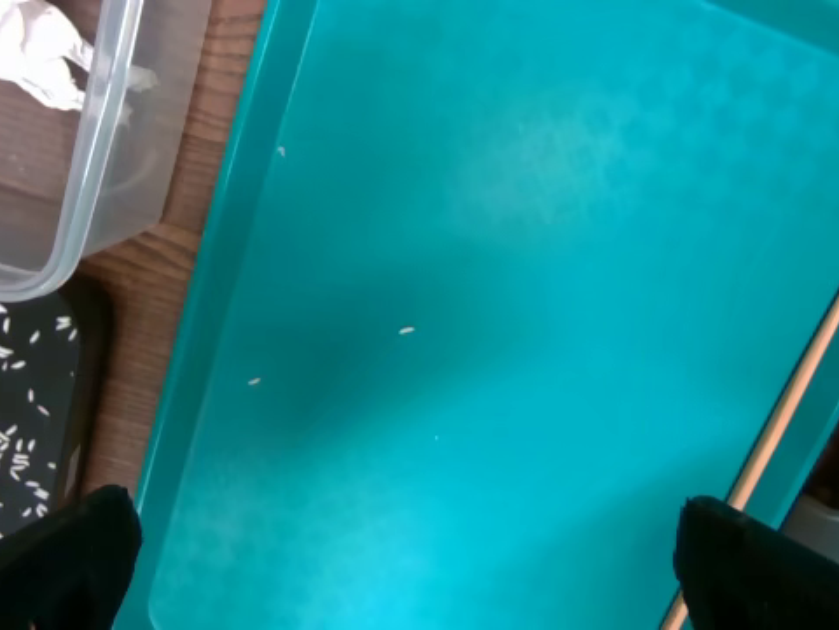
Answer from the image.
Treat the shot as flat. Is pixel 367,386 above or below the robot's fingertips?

Above.

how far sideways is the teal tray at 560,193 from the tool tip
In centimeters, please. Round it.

Right 7 cm.

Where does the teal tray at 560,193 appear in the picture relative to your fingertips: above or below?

Above.

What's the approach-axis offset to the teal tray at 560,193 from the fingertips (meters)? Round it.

0.18 m.

